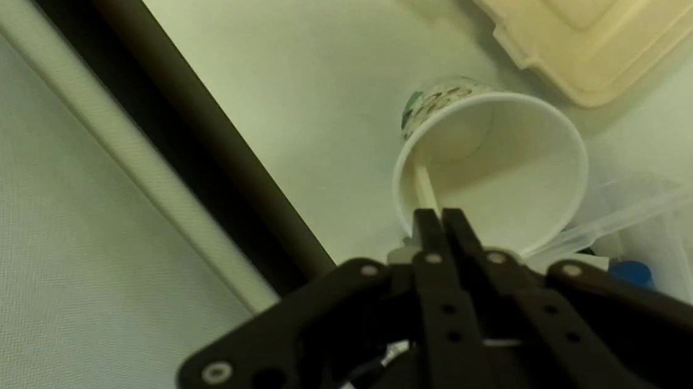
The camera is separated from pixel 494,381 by 7 centimetres.
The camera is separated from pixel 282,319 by 10 centimetres.
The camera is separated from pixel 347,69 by 30 centimetres.
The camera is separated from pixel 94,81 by 32 centimetres.
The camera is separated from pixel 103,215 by 28 centimetres.
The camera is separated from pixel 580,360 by 8 centimetres.
